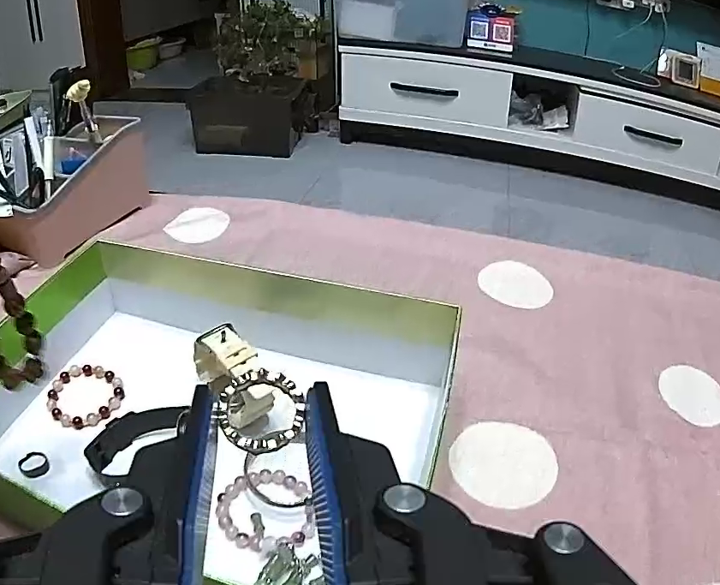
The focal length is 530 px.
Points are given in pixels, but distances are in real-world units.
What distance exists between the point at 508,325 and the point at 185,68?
3.089 meters

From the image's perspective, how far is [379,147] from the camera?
190.2 centimetres

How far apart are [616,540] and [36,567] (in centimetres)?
31.5

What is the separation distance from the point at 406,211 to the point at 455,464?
4.143ft

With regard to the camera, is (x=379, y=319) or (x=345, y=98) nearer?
(x=379, y=319)

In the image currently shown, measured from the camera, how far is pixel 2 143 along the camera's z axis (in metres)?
0.491

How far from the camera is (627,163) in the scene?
1663mm

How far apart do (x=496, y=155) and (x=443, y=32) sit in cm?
47.5

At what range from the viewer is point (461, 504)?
0.294m

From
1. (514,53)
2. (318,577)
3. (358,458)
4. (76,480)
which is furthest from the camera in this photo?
(514,53)

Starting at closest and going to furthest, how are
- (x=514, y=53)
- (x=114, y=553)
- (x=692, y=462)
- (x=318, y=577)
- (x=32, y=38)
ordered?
(x=114, y=553), (x=318, y=577), (x=692, y=462), (x=514, y=53), (x=32, y=38)

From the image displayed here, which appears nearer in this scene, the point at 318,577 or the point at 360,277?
the point at 318,577

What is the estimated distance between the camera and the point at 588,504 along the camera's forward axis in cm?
29.3

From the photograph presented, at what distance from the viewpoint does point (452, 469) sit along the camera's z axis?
0.315m

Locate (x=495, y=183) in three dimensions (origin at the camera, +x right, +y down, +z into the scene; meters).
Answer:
(0.460, -0.354, 1.703)

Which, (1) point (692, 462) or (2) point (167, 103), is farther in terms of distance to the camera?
(2) point (167, 103)

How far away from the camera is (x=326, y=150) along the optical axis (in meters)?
1.866

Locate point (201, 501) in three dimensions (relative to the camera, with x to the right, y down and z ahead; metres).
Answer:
(-0.026, 0.036, 0.083)

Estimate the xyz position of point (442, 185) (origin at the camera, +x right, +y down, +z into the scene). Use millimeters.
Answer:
(271, -340, 1671)

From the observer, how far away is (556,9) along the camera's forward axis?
1703mm

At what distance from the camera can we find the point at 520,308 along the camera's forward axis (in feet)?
1.479

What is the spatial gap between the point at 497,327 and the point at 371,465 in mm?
353

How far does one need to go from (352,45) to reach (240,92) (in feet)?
1.391
